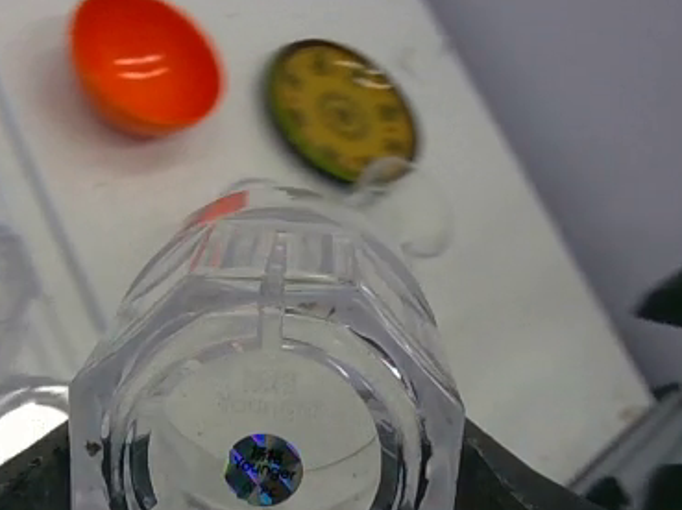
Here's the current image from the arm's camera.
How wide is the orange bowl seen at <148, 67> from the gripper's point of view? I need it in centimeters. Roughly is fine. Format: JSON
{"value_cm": 11}
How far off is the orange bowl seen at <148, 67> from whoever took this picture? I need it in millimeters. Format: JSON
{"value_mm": 528}
